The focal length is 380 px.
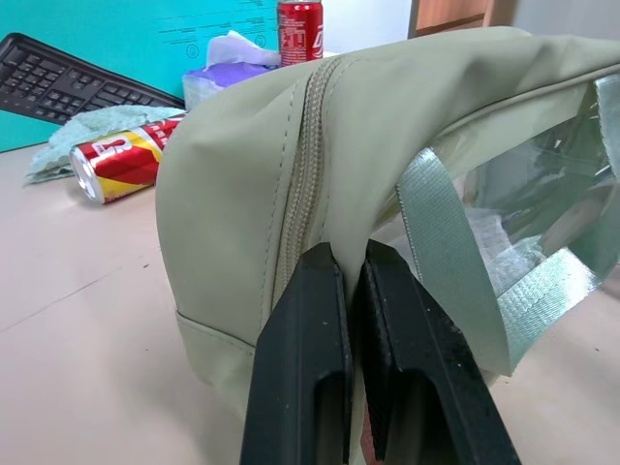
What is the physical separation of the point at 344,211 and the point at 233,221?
41 mm

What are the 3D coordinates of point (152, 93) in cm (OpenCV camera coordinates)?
(-20.9, -18.5, 50.4)

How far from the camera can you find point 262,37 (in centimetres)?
57.3

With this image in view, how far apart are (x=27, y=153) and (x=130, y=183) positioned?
0.19 m

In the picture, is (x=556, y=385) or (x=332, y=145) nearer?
(x=332, y=145)

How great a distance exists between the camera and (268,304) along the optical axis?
118mm

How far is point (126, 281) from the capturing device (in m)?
0.27

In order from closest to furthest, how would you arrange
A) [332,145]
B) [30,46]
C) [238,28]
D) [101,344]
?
[332,145] < [101,344] < [30,46] < [238,28]

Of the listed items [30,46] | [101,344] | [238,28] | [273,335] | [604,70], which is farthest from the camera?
[238,28]

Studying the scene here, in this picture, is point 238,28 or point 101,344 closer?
point 101,344

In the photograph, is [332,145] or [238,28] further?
[238,28]

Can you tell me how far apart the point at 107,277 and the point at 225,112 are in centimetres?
20.0

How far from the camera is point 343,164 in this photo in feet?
0.30

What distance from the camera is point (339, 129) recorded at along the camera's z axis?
3.73 inches

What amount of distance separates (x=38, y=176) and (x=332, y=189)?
1.317 feet

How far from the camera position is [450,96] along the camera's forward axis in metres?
0.10

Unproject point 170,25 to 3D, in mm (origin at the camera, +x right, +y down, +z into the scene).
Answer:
(-181, -270, 491)

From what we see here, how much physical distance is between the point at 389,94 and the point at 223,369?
117 millimetres

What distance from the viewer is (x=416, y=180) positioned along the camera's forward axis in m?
0.10

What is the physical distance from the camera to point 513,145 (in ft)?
0.43

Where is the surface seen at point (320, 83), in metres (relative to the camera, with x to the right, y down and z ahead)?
(0.003, -0.039, 0.101)

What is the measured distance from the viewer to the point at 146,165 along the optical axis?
34.7cm

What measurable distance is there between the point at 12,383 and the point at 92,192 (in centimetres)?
18.3
